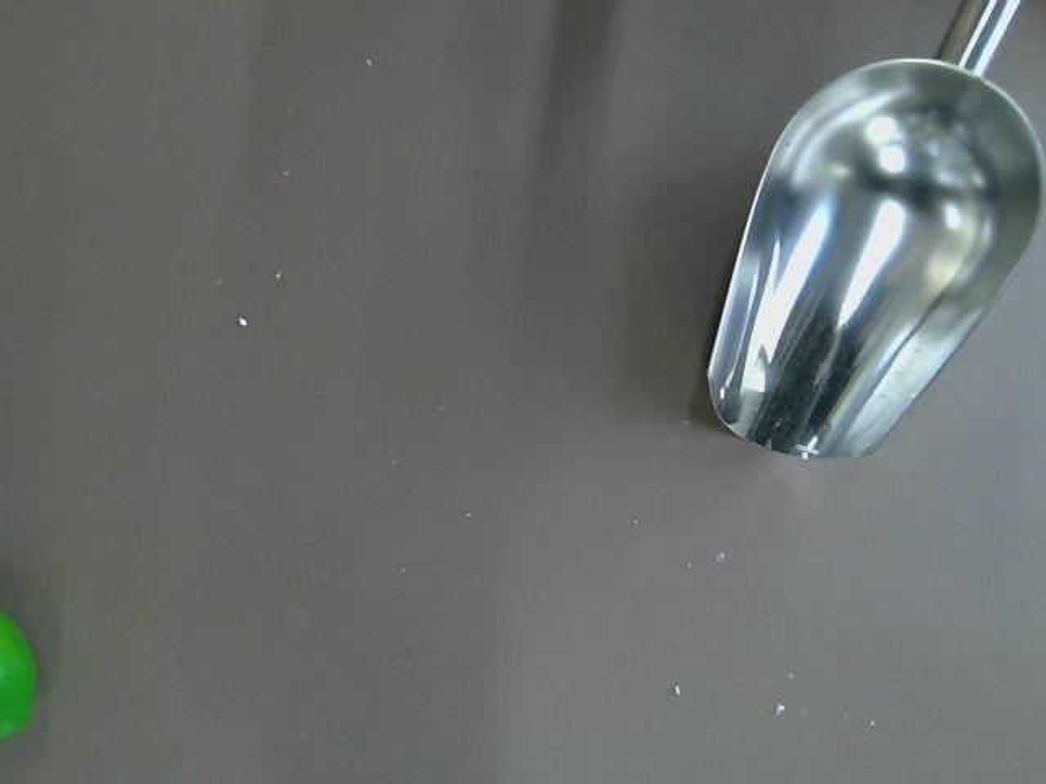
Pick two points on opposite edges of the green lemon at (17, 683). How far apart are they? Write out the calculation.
True size ~ 3.6 cm
Opposite edges: (17, 629), (17, 732)
Apparent size = 732 - 629 = 103 px
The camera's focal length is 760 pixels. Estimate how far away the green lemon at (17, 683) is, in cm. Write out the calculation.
Distance from the camera = focal length * true size / apparent size = 760 * 3.6 / 103 = 26.6 cm
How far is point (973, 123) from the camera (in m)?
0.268
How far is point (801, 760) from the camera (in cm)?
29.3
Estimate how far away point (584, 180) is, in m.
0.307
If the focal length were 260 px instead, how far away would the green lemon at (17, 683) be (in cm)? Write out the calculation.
Distance from the camera = focal length * true size / apparent size = 260 * 3.6 / 103 = 9.1 cm
